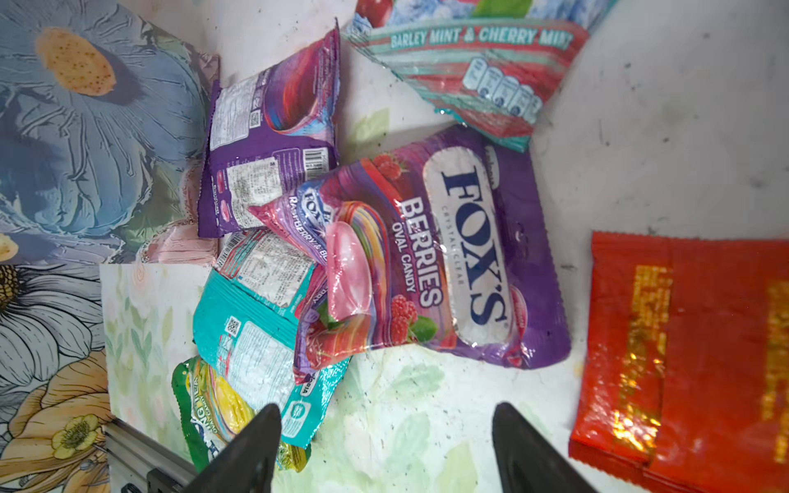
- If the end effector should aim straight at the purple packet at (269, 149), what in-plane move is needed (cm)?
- 8.4 cm left, then 6.4 cm up
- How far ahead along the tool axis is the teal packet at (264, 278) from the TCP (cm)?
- approximately 12.6 cm
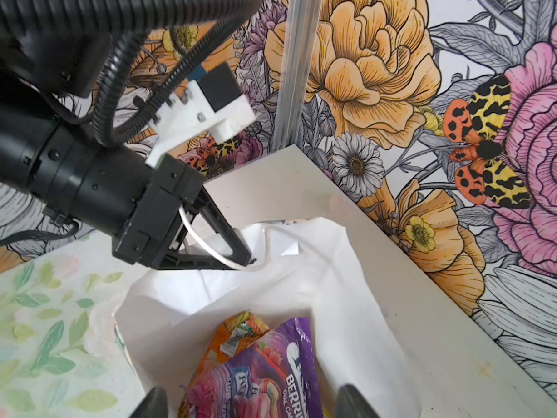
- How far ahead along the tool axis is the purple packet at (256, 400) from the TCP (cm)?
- approximately 12.6 cm
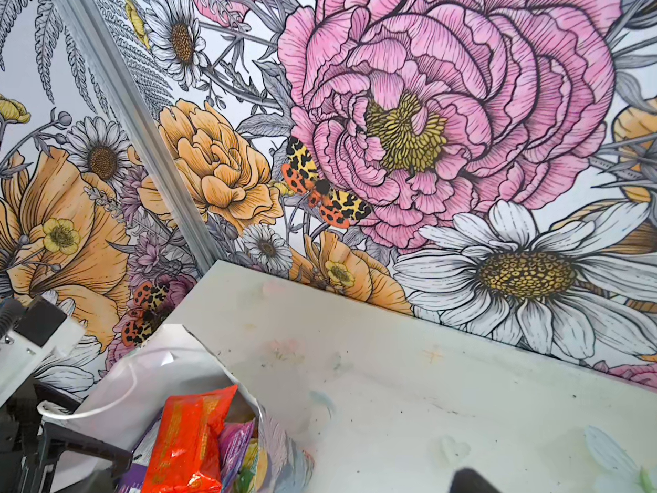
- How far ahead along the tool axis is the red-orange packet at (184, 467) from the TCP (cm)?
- approximately 15.0 cm
